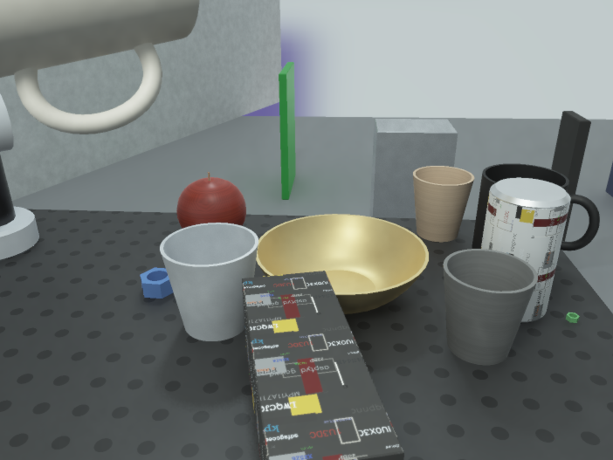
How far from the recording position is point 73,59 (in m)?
0.256

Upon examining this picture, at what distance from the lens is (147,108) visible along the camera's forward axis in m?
0.277

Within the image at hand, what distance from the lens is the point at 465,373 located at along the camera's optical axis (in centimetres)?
43.3

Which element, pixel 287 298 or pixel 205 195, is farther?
pixel 205 195

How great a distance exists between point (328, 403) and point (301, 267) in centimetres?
27.7

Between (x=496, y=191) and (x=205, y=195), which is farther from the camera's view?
(x=205, y=195)

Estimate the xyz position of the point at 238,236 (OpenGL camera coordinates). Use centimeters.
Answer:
(-6.3, -0.7, -49.5)

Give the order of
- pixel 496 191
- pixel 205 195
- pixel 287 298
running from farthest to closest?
1. pixel 205 195
2. pixel 496 191
3. pixel 287 298

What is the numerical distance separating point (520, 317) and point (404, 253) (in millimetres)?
154

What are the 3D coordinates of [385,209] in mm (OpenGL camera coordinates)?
(362, 92, -2435)

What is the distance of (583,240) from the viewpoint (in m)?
0.571

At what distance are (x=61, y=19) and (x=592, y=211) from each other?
1.721 feet

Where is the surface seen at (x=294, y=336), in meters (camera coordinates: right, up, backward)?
(-0.008, -0.072, -0.358)

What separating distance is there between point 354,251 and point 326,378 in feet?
0.919

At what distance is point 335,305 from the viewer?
39.3 centimetres

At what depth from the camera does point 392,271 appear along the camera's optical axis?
554mm

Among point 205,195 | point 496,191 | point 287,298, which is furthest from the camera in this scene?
point 205,195

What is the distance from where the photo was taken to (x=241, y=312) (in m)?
0.469

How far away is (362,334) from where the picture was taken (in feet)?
1.573

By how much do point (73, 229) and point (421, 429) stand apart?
511 mm

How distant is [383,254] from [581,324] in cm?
19.7

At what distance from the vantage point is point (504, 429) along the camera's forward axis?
37.9 centimetres
